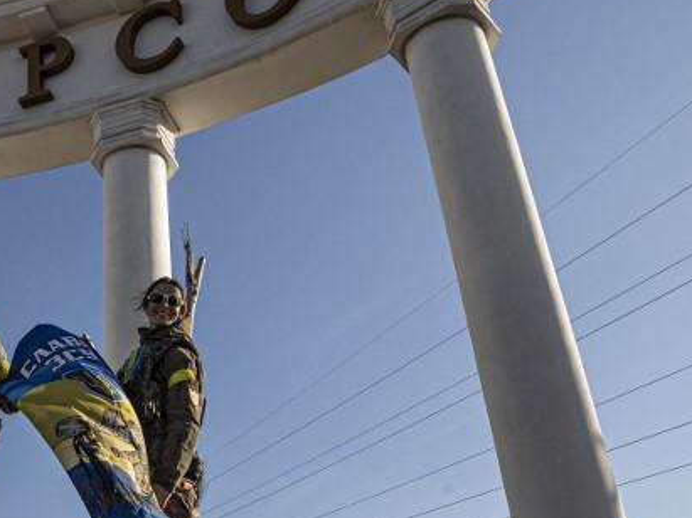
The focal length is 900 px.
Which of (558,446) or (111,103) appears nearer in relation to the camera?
(558,446)

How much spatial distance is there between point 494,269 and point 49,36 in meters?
7.47

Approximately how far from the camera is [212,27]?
11601 mm

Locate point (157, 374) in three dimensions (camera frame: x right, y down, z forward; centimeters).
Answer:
(-123, 75, 581)

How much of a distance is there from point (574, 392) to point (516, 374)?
0.47 m

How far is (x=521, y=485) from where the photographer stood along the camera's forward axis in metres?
7.85

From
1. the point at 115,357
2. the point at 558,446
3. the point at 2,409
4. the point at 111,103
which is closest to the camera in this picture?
the point at 2,409

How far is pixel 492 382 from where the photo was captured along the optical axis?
8236mm

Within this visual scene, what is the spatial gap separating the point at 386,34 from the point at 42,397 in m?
7.10

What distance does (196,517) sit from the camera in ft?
20.0

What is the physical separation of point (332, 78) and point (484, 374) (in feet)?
16.0

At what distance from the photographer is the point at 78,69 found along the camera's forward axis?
1197cm

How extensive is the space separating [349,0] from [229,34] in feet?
5.74

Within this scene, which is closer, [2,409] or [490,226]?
[2,409]

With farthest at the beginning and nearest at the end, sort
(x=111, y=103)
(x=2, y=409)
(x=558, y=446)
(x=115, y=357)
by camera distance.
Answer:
(x=111, y=103) > (x=115, y=357) > (x=558, y=446) > (x=2, y=409)

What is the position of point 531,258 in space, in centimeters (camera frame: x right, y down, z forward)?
(160, -3, 855)

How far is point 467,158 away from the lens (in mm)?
9023

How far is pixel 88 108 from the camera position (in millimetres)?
11437

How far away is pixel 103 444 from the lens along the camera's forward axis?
4.87 metres

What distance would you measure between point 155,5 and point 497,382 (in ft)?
23.3

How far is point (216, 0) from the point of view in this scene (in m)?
11.8

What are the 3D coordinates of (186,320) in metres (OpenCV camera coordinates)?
(-1.14, 0.43, 6.32)
